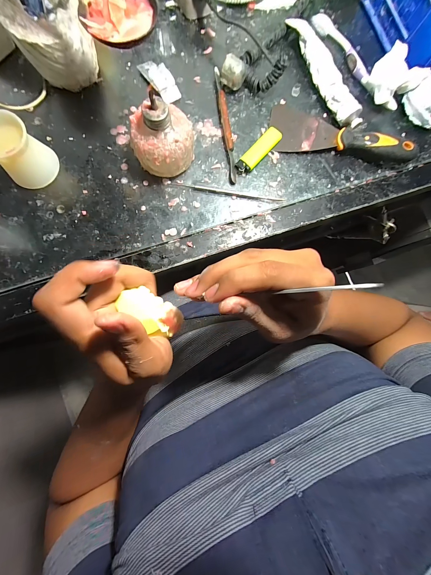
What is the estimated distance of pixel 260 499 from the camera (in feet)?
0.541

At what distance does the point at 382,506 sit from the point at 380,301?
0.241 meters

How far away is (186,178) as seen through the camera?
30.2cm

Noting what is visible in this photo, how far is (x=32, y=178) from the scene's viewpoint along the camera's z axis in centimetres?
27.4

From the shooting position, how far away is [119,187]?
0.969 ft

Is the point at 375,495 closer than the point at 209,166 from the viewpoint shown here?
Yes

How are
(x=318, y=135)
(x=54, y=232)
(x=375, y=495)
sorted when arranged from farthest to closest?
(x=318, y=135) > (x=54, y=232) > (x=375, y=495)

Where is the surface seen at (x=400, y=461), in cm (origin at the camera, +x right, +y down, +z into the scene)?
(13.6, 12.8, 16.1)

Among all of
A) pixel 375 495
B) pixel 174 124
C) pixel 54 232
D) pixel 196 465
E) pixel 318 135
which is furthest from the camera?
pixel 318 135

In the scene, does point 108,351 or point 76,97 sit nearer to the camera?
point 108,351

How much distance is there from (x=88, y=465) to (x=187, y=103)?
496 mm

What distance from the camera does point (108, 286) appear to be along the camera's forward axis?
0.163 m

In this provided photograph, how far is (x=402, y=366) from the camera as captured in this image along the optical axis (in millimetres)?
270

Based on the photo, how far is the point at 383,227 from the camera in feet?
1.381

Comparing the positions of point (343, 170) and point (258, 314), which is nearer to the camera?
point (258, 314)

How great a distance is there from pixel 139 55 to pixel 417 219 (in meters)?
0.655

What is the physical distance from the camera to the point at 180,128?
10.12 inches

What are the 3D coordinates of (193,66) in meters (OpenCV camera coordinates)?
(-0.032, -0.322, 0.320)

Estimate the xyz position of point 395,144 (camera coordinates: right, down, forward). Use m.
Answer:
(0.246, -0.195, 0.300)

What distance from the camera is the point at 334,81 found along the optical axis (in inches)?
12.11

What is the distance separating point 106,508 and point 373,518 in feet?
0.873

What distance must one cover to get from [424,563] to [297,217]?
12.47 inches

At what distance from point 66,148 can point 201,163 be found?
18.0cm
